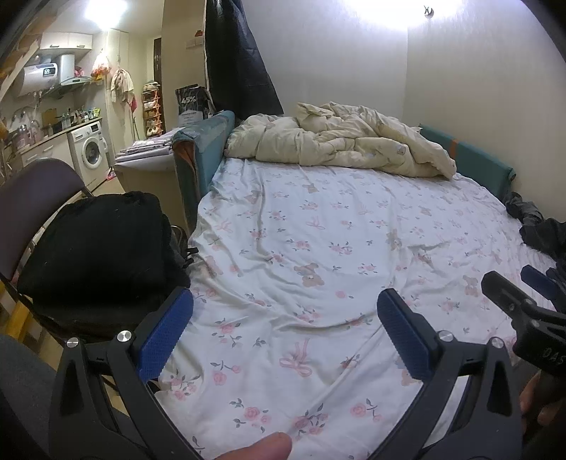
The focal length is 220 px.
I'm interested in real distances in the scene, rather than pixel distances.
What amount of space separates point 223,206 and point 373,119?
0.94 metres

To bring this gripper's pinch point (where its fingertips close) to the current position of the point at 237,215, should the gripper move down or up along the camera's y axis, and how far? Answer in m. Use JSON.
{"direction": "up", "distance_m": 0.071}

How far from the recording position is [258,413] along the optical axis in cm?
19.8

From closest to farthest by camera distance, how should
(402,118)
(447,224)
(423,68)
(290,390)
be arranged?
(290,390) < (447,224) < (423,68) < (402,118)

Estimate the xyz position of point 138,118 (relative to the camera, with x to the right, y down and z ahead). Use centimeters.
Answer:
(-221.2, -169.8, 243.5)

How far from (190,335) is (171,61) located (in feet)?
5.93

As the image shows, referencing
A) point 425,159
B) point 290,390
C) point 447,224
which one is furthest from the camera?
point 425,159

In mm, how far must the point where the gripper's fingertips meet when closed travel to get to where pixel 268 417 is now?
207

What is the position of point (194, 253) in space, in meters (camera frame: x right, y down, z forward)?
(-0.176, 0.047, 0.403)

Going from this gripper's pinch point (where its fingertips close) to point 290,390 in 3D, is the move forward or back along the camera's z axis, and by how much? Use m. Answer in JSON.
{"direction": "forward", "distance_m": 0.098}

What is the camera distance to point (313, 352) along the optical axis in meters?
0.28

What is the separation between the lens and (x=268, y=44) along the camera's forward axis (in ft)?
3.96

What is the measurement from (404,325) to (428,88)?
1.96m

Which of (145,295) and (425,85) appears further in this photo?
(425,85)

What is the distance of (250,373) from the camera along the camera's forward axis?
247 millimetres

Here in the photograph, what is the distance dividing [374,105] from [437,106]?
56.3cm

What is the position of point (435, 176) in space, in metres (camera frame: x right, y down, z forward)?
(0.818, -0.289, 0.944)

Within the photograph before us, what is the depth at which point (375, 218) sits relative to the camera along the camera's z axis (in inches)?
22.92

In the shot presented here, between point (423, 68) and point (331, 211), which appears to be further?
point (423, 68)

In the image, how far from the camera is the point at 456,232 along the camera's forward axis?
0.53m

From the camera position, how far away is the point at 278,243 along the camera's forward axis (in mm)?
474

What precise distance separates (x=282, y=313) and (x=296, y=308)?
0.085ft

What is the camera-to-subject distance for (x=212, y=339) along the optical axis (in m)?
0.28

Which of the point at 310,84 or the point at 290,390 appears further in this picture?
the point at 310,84

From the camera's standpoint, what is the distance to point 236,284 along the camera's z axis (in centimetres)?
36.0

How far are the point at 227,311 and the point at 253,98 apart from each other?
126.6 cm

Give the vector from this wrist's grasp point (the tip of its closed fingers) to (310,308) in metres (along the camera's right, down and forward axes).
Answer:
(0.044, 0.094, 0.211)
